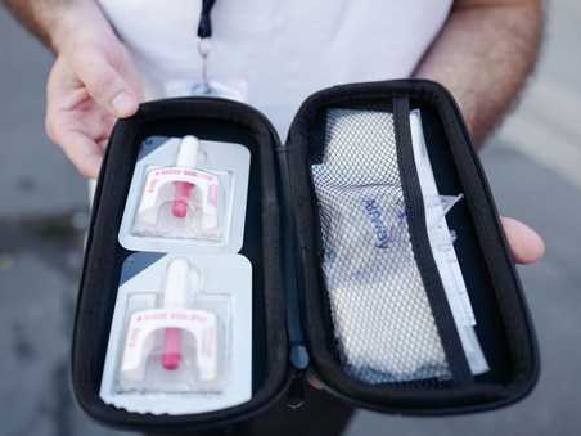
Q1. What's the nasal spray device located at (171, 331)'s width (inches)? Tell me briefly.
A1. Approximately 1.7 in.

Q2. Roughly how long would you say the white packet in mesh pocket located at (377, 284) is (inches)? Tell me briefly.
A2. around 4.3 in

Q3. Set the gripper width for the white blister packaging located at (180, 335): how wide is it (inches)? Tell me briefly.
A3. It's about 2.7 in across.

